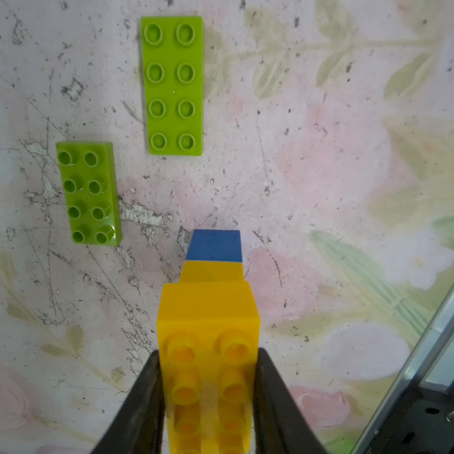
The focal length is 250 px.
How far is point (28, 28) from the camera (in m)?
0.141
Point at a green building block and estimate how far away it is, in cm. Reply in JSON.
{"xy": [172, 40], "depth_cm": 13.1}
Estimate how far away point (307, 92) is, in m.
0.142
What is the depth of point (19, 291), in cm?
20.8
